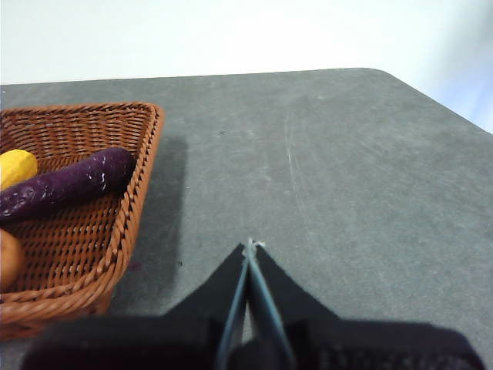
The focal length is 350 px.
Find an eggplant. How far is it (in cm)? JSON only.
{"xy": [103, 173], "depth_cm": 31.1}
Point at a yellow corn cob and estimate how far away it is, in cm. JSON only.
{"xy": [18, 163], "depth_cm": 32.2}
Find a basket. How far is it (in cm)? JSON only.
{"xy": [79, 247], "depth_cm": 28.3}
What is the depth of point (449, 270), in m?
0.280
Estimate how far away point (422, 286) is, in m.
0.267
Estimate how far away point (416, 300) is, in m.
0.257
